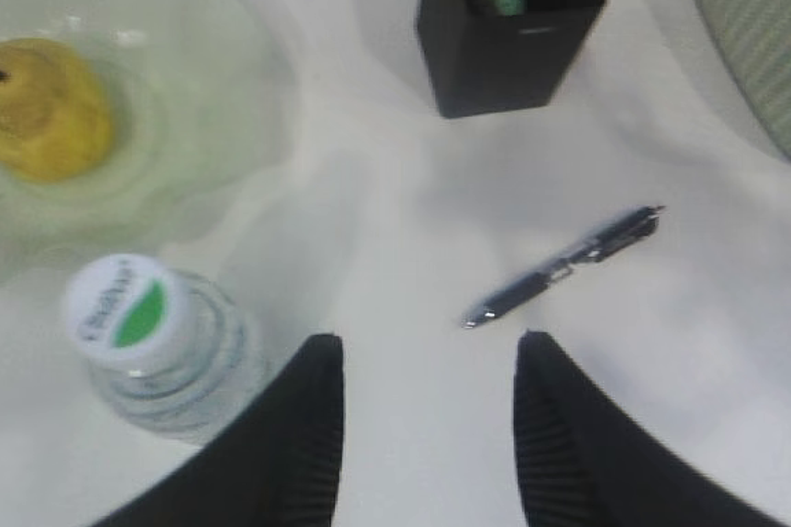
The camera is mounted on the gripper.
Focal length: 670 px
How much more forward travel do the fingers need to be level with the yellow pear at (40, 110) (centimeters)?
21.2 cm
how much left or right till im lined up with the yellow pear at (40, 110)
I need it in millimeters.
left by 181 mm
